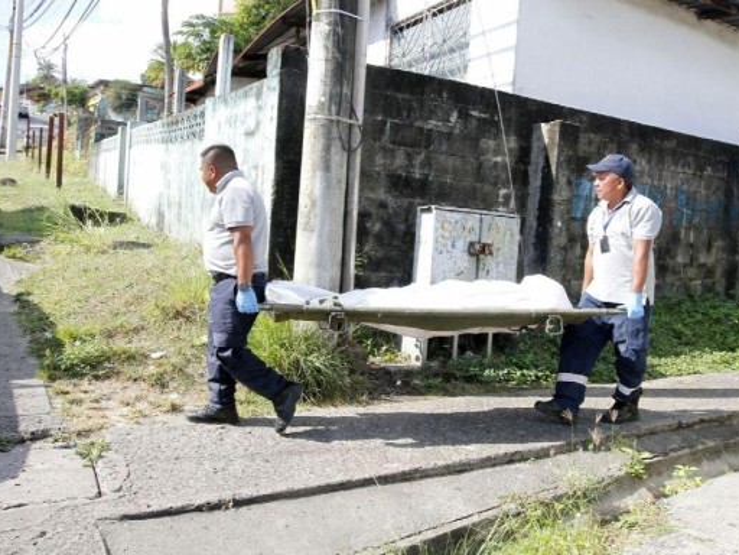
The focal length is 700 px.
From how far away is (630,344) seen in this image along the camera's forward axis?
13.8ft

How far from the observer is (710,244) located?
8358mm

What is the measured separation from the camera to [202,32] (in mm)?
24071

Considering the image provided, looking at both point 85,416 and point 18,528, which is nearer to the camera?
point 18,528

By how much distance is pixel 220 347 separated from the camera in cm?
371

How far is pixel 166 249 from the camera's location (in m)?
7.78

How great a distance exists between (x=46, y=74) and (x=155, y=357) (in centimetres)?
5890

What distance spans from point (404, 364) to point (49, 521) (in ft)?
9.88

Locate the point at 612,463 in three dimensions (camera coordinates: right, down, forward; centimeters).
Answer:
(135, 103, 389)

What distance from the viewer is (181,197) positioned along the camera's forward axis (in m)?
8.58

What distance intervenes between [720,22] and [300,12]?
20.7 feet

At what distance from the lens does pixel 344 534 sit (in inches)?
114

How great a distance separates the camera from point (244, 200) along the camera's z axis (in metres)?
3.67

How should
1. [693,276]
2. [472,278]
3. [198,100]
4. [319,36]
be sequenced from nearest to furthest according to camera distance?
[319,36], [472,278], [693,276], [198,100]

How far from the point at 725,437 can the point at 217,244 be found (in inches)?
138

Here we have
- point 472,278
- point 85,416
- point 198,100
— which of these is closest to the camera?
point 85,416

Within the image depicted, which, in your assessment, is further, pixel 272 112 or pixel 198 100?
pixel 198 100

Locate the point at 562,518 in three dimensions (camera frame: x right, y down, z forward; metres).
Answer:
(0.91, 1.14, 3.30)

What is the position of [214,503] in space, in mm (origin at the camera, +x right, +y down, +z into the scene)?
(-661, 963, 2981)

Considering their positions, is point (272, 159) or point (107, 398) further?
point (272, 159)

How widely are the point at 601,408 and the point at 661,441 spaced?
21.8 inches

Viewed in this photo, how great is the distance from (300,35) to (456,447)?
410 inches

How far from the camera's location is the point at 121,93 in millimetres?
38839
